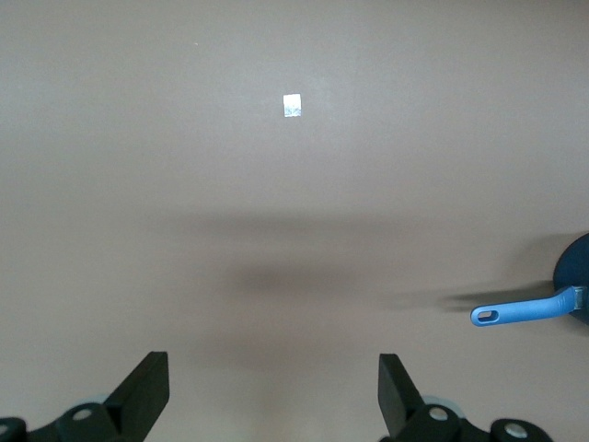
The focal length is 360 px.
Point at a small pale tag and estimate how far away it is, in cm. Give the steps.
Position in the image: (292, 106)
Endpoints: (292, 94), (292, 117)
Apparent size = 117 − 94 = 23 px
True size ≈ 3.3 cm
Depth = focal length × true size ÷ apparent size = 360 × 3.3 ÷ 23 = 51.7 cm
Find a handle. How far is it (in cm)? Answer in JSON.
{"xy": [523, 311], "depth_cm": 48.3}
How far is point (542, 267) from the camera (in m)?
0.570
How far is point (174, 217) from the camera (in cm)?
55.6
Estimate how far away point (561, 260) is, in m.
0.564
